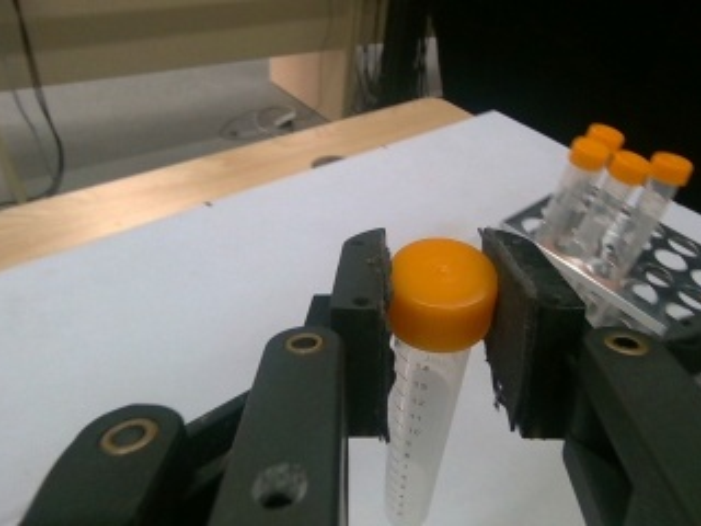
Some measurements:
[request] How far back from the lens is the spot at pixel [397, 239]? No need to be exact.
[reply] Looks like 39 cm.
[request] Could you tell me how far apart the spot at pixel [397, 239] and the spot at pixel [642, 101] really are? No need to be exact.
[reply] They're about 90 cm apart.
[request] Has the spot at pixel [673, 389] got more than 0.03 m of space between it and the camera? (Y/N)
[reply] Y
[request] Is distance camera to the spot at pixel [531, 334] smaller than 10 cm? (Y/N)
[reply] Y
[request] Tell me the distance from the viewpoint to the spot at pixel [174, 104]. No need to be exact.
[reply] 204 cm or so.
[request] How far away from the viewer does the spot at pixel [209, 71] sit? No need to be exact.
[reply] 232 cm or so.
